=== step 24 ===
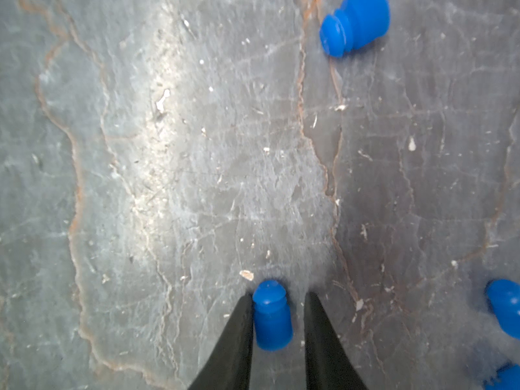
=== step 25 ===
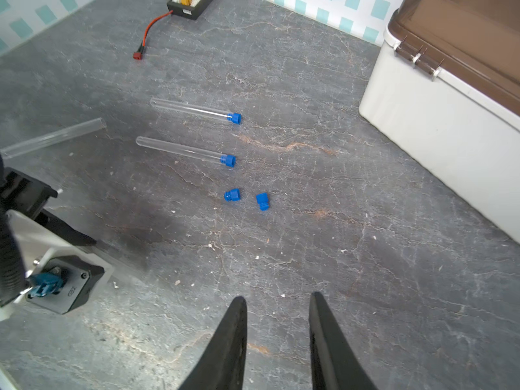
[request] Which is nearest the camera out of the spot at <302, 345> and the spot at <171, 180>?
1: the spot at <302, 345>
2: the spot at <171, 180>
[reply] 1: the spot at <302, 345>
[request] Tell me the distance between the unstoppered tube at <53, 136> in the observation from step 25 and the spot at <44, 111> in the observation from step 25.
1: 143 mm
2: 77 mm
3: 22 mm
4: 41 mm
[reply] 2: 77 mm
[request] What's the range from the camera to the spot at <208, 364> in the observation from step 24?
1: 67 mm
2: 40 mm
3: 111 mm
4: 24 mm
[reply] 1: 67 mm
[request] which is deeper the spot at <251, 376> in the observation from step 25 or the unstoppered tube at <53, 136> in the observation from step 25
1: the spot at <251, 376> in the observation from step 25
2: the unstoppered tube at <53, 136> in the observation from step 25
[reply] 2: the unstoppered tube at <53, 136> in the observation from step 25
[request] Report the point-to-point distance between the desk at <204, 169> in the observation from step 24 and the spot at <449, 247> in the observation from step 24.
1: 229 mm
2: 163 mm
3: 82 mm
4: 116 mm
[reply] 4: 116 mm
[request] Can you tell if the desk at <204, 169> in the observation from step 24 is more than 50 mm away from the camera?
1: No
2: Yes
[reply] 2: Yes
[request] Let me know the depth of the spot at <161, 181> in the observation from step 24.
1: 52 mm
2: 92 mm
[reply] 2: 92 mm
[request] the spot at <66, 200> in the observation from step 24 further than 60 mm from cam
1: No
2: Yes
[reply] 2: Yes
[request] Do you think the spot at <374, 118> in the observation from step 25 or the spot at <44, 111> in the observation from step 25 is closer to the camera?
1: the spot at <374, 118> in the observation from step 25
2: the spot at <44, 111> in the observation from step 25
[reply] 1: the spot at <374, 118> in the observation from step 25
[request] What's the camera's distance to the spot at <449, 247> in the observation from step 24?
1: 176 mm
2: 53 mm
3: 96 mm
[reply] 3: 96 mm
